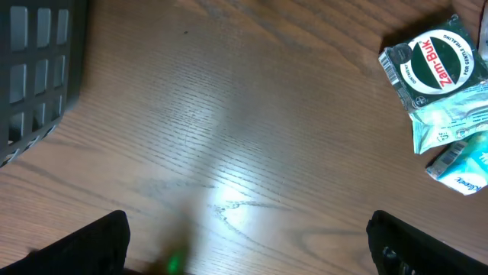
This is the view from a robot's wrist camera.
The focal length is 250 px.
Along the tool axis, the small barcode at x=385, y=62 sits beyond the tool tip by 16.8 centimeters.
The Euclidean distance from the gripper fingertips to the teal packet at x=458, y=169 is 27.8 centimeters.
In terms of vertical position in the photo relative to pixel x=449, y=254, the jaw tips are further up.
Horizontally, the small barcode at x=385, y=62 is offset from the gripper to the right.
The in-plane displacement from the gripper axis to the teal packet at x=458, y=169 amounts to 22.5 centimeters right and 7.1 centimeters down.
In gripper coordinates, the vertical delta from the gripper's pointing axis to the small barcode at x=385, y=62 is 3.5 centimeters up.
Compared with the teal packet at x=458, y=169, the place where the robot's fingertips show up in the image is lower.
